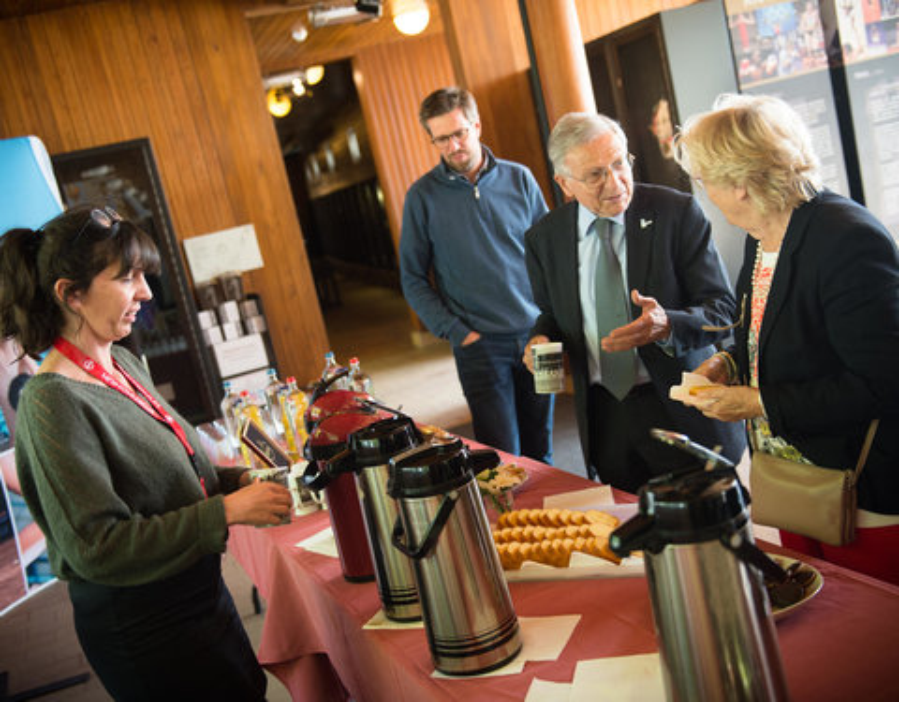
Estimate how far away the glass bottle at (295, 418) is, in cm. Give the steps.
Endpoints: (294, 377), (294, 460)
Physical span: about 28.0 cm
Span in the image = 460 - 377 = 83 px
Focal length: about 850 px
Distance from the camera = focal length * physical span / span in the image = 850 * 28.0 / 83 = 286.7 cm
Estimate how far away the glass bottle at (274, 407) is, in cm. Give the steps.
Endpoints: (273, 367), (275, 437)
Physical span: about 25.1 cm
Span in the image = sqrt((275 - 273)^2 + (437 - 367)^2) = 70 px
Distance from the camera = focal length * physical span / span in the image = 850 * 25.1 / 70 = 304.8 cm
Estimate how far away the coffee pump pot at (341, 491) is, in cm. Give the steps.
Endpoints: (367, 395), (345, 578)
Physical span: about 38.2 cm
Span in the image = sqrt((367 - 345)^2 + (578 - 395)^2) = 184 px
Distance from the camera = focal length * physical span / span in the image = 850 * 38.2 / 184 = 176.5 cm
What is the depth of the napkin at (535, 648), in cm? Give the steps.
Endpoints: (429, 676), (579, 621)
Physical span: about 25.2 cm
Span in the image = sqrt((579 - 429)^2 + (676 - 621)^2) = 160 px
Distance from the camera = focal length * physical span / span in the image = 850 * 25.2 / 160 = 133.9 cm
